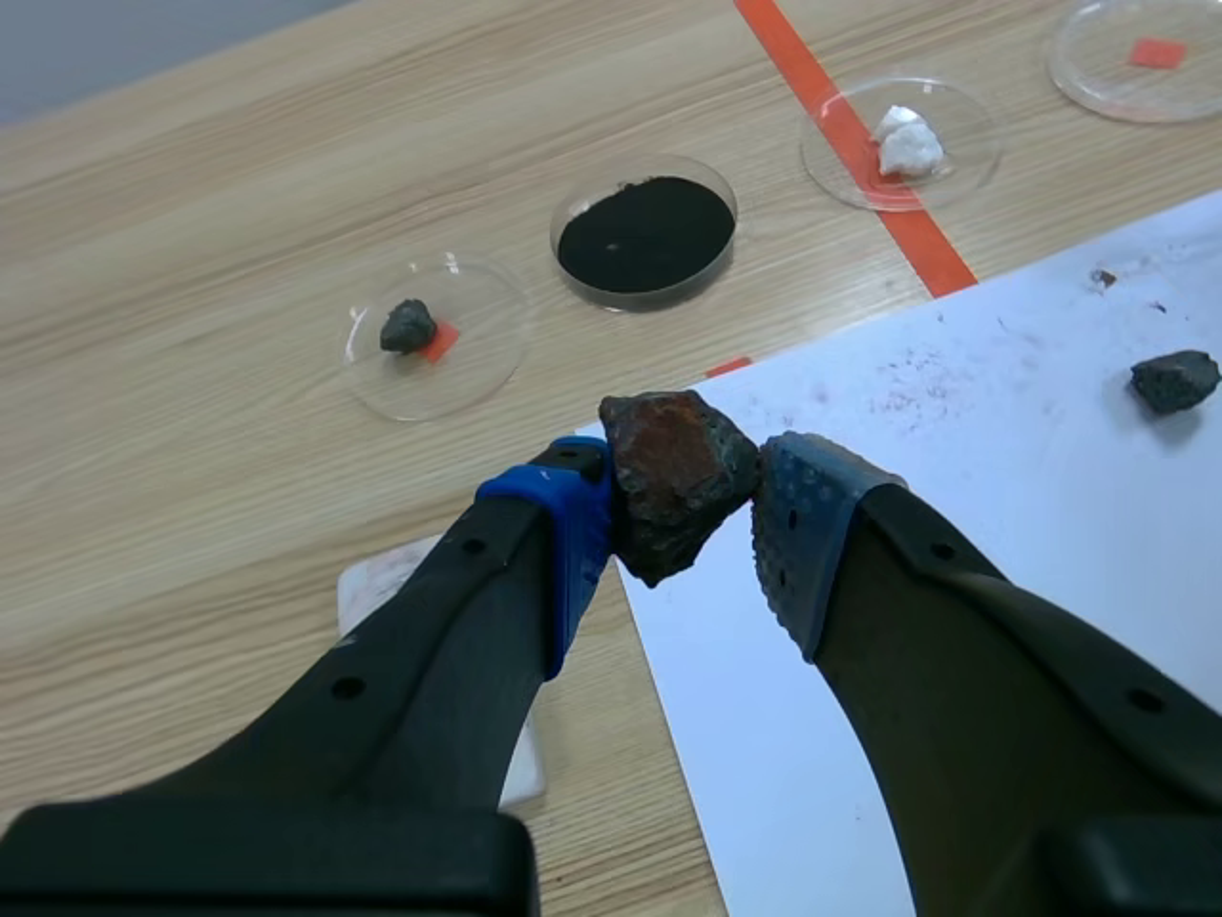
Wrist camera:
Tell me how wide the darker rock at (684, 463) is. About 1.0 inches across.
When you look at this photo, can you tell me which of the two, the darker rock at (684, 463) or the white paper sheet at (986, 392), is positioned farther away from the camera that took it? The white paper sheet lies farther out.
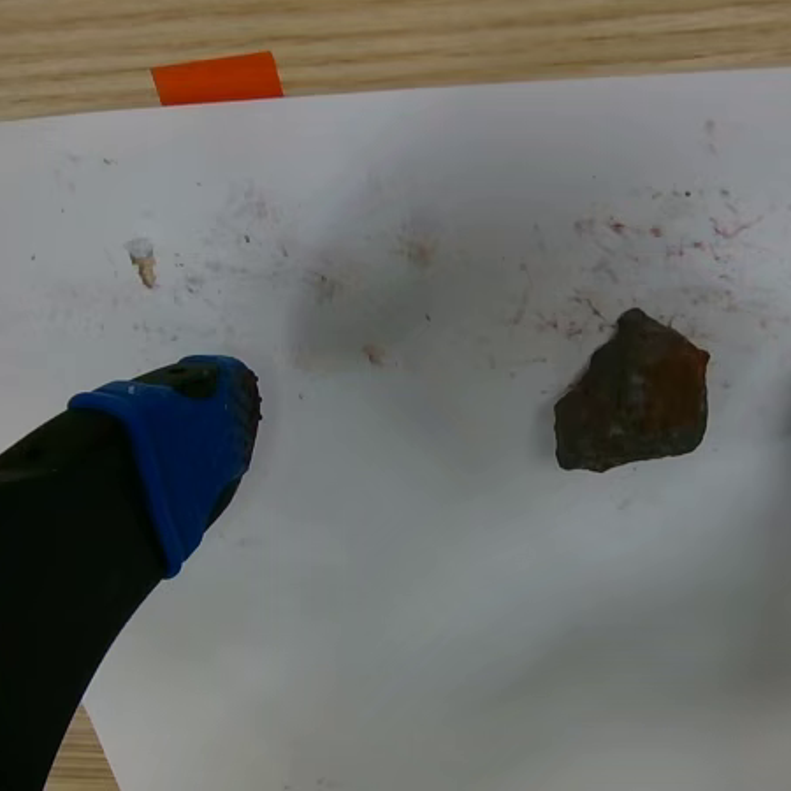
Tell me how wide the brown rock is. About 0.9 inches across.
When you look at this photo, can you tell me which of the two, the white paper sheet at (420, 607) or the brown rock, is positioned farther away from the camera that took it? The white paper sheet lies farther out.
